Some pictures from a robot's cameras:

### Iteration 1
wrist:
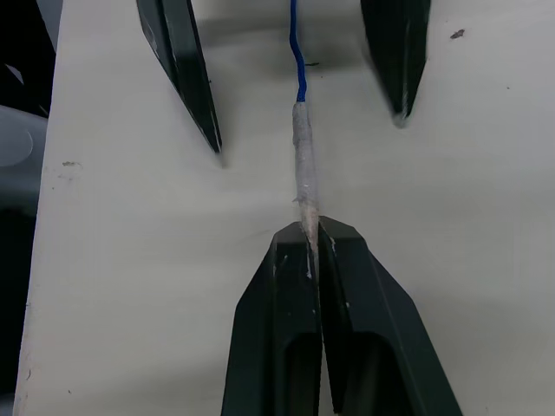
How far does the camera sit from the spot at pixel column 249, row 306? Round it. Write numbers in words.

seven centimetres


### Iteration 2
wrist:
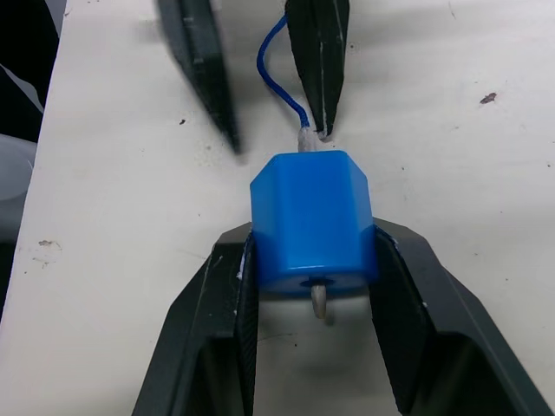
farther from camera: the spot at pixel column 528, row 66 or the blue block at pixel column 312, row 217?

the spot at pixel column 528, row 66

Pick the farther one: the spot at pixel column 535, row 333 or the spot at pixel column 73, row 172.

the spot at pixel column 73, row 172

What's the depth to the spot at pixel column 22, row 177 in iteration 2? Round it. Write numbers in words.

twenty-eight centimetres

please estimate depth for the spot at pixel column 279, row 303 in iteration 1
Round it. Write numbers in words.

six centimetres

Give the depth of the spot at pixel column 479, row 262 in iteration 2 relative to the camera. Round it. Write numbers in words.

ten centimetres

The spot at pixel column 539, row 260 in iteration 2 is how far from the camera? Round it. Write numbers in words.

ten centimetres

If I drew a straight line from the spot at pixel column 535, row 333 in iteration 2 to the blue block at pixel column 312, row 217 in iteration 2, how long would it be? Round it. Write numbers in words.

seven centimetres

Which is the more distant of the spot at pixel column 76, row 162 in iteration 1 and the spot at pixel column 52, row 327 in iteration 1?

the spot at pixel column 76, row 162 in iteration 1

